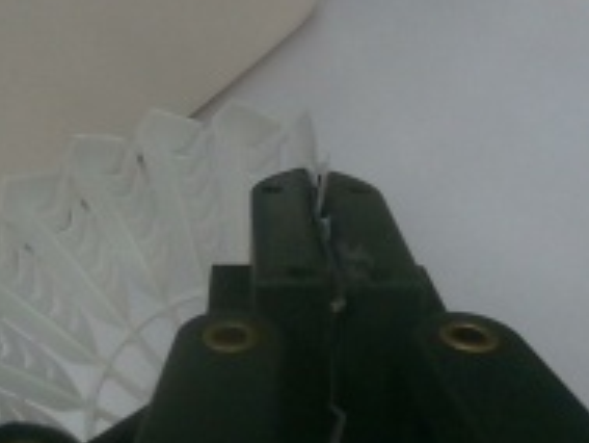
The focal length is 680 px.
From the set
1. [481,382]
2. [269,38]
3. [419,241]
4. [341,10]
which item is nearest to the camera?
[481,382]

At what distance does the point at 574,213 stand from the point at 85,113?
188mm

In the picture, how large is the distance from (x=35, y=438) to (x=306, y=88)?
10.08 inches

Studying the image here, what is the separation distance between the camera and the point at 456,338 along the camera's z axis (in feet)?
0.24

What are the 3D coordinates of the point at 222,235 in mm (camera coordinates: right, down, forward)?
(-18, 3, 170)

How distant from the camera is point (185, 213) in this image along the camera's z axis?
169 mm

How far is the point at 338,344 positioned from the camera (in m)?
0.08

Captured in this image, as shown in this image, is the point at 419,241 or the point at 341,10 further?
the point at 341,10

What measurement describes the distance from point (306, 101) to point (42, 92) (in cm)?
12.7

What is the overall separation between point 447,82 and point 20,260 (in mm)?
209

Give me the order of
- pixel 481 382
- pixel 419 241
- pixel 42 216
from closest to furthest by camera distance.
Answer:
pixel 481 382
pixel 42 216
pixel 419 241

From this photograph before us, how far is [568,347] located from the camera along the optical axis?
24.5cm

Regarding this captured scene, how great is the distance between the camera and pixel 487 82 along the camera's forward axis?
30.4 cm

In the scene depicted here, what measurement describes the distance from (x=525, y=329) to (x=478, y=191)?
5.8 cm

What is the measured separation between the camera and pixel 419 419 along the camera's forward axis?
71 mm

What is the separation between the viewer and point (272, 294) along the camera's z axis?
8.0 cm

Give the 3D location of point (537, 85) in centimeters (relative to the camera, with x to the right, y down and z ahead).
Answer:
(10.6, -6.0, 30.3)

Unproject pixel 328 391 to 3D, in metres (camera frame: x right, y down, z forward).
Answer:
(0.004, 0.020, 0.082)

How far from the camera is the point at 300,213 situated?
9.8 cm

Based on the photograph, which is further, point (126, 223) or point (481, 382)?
point (126, 223)

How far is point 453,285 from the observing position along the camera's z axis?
0.840ft

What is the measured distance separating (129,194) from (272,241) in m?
0.09

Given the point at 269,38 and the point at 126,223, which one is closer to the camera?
the point at 126,223
